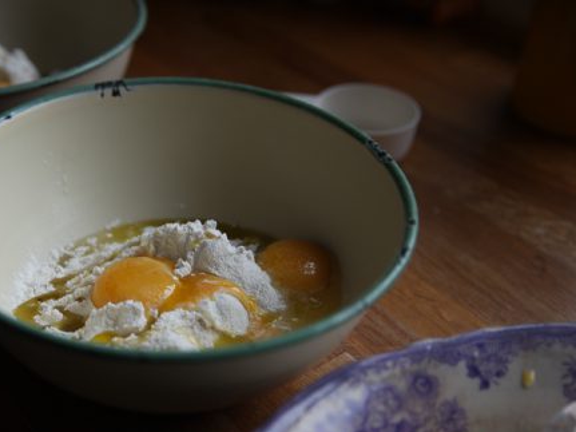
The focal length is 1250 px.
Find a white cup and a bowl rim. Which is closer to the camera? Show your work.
White cup: pixel (372, 113), depth ~ 83.9 cm
Bowl rim: pixel (181, 353), depth ~ 53.0 cm
Depths: 53.0 < 83.9
Closer to the camera: bowl rim
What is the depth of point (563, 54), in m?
0.797
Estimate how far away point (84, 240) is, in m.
0.708
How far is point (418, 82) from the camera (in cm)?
90.1
